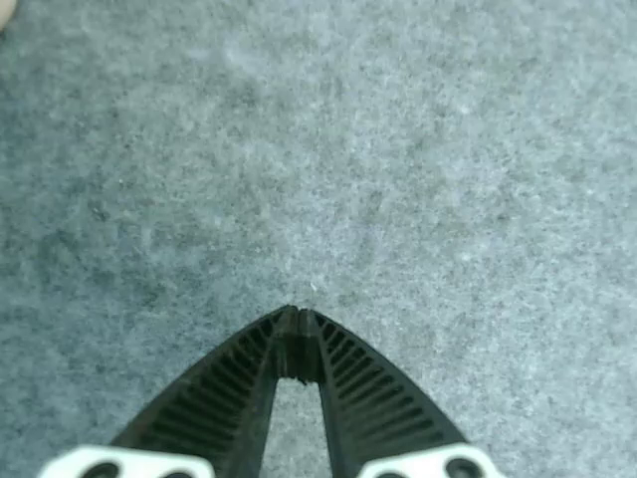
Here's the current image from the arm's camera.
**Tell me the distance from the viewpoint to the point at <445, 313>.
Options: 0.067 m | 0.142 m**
0.142 m

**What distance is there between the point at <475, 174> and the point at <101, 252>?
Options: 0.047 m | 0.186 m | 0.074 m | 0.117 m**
0.117 m

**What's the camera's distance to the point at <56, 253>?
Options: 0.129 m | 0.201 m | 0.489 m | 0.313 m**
0.129 m

